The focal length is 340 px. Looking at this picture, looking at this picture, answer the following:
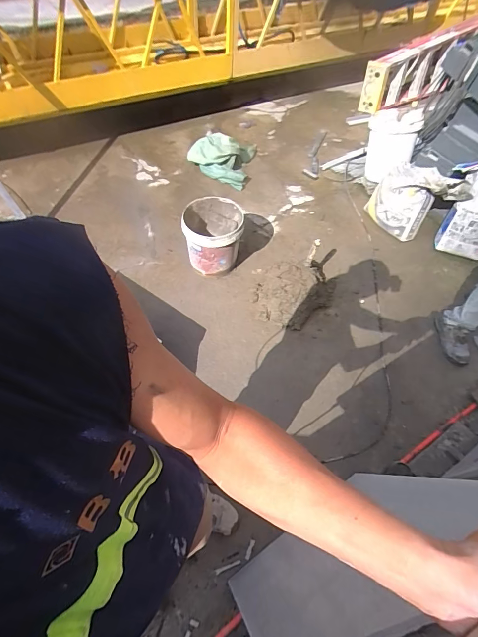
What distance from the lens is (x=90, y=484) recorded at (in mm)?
235

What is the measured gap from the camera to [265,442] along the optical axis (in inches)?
13.60

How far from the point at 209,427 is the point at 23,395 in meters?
0.183

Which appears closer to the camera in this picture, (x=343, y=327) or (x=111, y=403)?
(x=111, y=403)

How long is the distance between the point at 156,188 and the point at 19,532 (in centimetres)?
234.0

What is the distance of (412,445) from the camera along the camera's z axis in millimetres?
1368

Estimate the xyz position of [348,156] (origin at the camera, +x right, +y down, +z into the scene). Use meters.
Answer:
(0.719, -1.065, 2.261)

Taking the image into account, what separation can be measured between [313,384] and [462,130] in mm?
1439

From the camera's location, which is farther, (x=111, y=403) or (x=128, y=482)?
(x=128, y=482)

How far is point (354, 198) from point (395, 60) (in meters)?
0.891

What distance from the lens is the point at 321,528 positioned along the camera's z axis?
0.304 meters

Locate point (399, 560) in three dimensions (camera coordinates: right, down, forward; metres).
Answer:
(0.127, 0.191, 0.271)

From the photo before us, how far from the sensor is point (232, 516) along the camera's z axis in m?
1.192

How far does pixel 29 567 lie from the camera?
0.208m

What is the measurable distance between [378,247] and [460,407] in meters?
0.922

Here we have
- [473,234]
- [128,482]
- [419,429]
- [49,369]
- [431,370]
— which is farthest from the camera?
[473,234]

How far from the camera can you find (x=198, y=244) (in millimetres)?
1624

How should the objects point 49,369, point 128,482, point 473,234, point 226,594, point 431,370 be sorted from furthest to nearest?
1. point 473,234
2. point 431,370
3. point 226,594
4. point 128,482
5. point 49,369

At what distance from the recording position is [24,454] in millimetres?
191

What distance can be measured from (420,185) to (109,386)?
1.894 m

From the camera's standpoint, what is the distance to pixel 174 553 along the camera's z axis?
0.475 meters

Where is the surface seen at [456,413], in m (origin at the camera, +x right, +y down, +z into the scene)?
(0.909, 0.396, 1.433)

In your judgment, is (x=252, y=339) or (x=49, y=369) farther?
(x=252, y=339)
